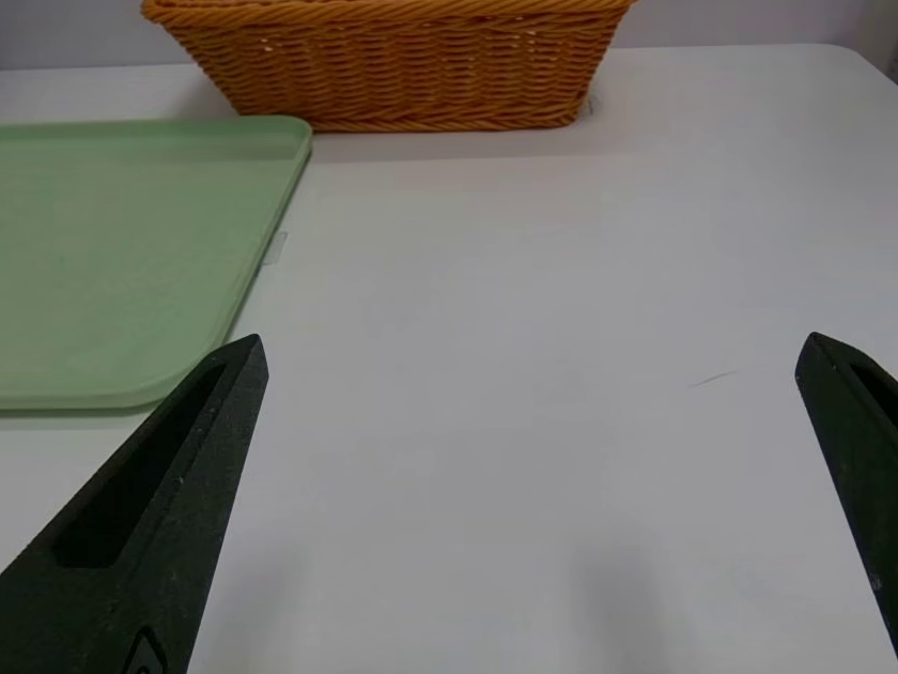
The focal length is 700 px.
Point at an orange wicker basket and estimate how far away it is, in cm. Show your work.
Location: (347, 62)
Opposite edges: (198, 64), (598, 64)
Size in pixels = 598 − 198 = 400 px
Physical size ≈ 24.4 cm
Depth = focal length × physical size ÷ size in pixels = 700 × 24.4 ÷ 400 = 42.7 cm
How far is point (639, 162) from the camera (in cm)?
41.3
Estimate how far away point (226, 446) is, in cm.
9.8
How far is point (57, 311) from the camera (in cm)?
31.6
